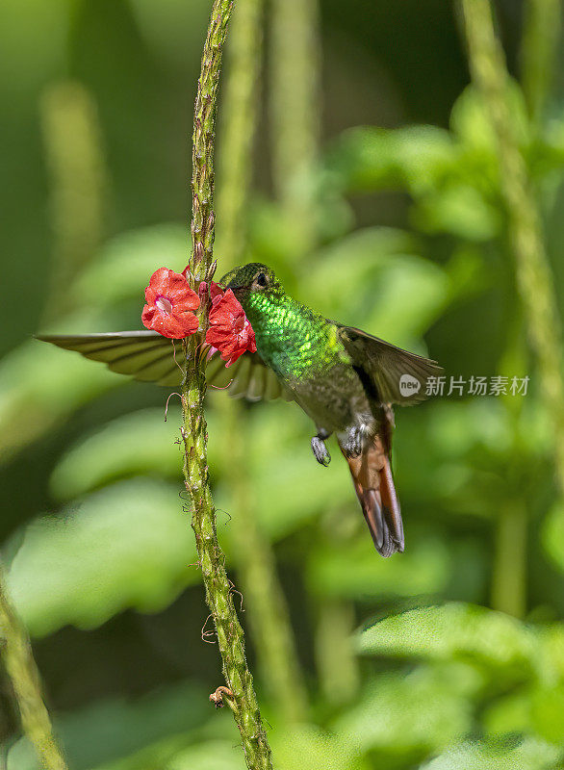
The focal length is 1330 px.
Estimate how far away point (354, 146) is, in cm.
49.6
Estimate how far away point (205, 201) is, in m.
0.300
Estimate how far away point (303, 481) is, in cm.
54.0
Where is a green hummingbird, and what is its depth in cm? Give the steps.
Location: (299, 375)
Edge pixels: (39, 338), (392, 424)
Span in the image = √((392 − 39)² + (424 − 338)²) = 363 px
Physical span ≈ 10.2 cm
Distance = focal length × physical span ÷ span in the image = 1330 × 10.2 ÷ 363 = 37.4 cm
